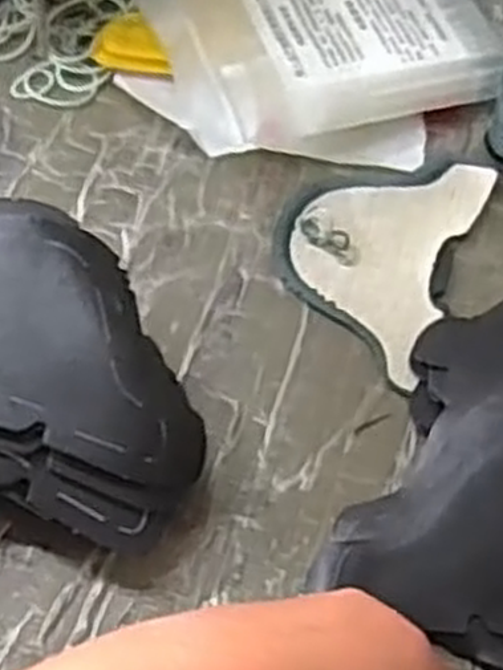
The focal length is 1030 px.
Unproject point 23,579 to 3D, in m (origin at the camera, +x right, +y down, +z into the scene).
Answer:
(-0.087, 0.093, 0.392)

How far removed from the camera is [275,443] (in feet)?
1.395

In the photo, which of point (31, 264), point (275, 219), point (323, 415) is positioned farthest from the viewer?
point (275, 219)

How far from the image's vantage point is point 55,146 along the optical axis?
507 millimetres

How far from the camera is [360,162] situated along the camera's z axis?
50.5 cm

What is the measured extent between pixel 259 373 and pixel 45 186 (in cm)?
14.1

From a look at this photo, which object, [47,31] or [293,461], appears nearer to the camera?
[293,461]

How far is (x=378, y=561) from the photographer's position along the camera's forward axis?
15.05 inches

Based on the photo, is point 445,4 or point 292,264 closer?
point 292,264

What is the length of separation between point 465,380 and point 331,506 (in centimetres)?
7.8

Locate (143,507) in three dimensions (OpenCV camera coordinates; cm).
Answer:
(-3.9, 6.3, 37.4)

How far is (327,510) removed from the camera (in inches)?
16.14

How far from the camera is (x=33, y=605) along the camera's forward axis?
15.24 inches

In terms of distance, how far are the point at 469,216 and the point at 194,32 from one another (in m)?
0.158

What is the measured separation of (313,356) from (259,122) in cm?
11.6

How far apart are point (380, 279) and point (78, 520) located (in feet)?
0.581

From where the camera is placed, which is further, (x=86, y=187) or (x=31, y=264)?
(x=86, y=187)

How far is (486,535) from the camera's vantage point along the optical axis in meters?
0.385

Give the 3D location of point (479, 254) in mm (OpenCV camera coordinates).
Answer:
(107, -38, 479)

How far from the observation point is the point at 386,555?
384 millimetres

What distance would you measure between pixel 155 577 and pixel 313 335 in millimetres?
127

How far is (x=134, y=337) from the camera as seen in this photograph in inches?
15.29

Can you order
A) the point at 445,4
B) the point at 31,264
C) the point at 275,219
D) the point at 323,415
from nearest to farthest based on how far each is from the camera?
the point at 31,264, the point at 323,415, the point at 275,219, the point at 445,4
